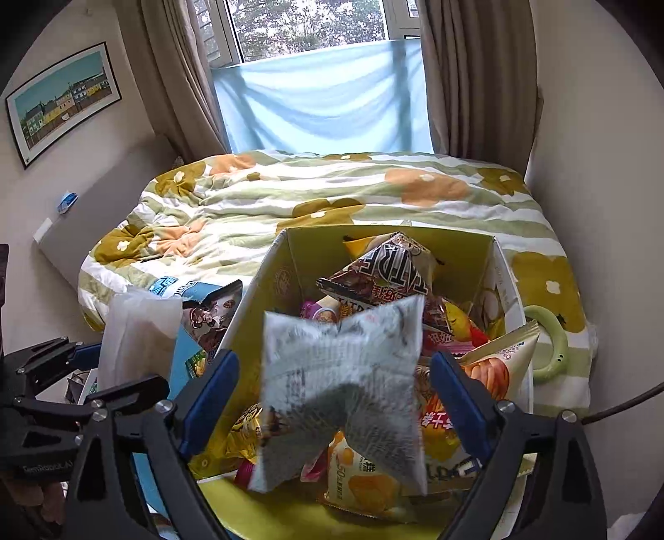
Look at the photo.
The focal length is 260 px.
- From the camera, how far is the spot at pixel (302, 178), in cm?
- Somewhere near 98.1 cm.
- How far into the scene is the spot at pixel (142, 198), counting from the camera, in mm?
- 931 mm.
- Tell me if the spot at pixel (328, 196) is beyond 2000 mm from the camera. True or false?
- False
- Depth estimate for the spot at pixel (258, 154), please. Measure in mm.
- About 1176 mm.
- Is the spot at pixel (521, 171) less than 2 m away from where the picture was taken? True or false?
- True
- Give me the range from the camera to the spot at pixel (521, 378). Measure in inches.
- Its depth is about 5.0 in.
